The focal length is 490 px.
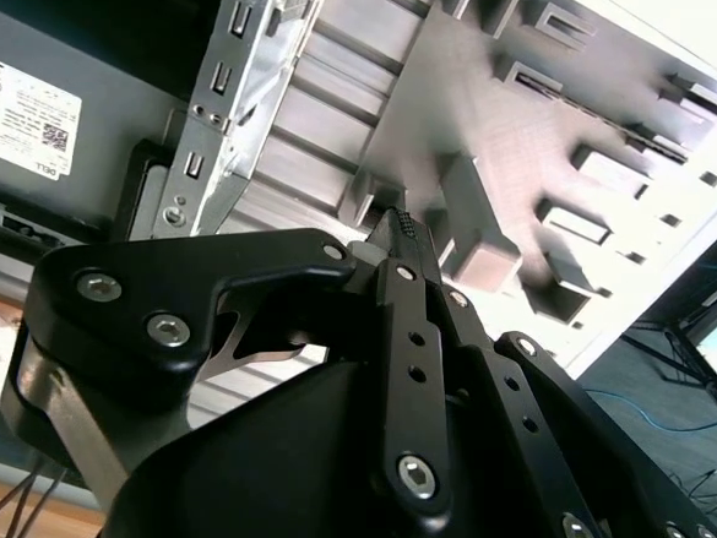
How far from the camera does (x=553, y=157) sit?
0.352 m

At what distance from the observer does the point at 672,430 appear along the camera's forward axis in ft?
5.634

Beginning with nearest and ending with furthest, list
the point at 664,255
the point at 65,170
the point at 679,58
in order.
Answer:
1. the point at 65,170
2. the point at 679,58
3. the point at 664,255

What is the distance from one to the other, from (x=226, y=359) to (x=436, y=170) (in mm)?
291

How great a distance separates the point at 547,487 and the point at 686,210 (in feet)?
1.275

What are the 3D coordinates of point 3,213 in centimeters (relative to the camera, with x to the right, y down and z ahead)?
(-16.1, -2.5, 21.9)

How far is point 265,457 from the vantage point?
0.066 m

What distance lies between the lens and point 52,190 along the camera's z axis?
22.2 cm

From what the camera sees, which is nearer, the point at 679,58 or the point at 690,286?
the point at 679,58

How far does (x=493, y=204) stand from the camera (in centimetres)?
37.4

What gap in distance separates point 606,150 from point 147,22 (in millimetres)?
309

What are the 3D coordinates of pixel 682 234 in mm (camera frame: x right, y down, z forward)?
(263, -28, 387)

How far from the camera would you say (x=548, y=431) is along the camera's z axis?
86mm

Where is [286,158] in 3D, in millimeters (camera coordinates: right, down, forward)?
(-55, -84, 371)

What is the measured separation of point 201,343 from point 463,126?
1.010 ft

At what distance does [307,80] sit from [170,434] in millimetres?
310

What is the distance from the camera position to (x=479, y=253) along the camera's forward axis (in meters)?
0.240

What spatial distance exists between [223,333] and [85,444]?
0.105ft

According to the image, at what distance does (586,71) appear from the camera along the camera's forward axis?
12.61 inches

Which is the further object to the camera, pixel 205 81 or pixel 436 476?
pixel 205 81

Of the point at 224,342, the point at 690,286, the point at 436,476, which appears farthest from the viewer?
the point at 690,286

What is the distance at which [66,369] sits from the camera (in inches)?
2.94

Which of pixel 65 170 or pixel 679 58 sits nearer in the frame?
pixel 65 170
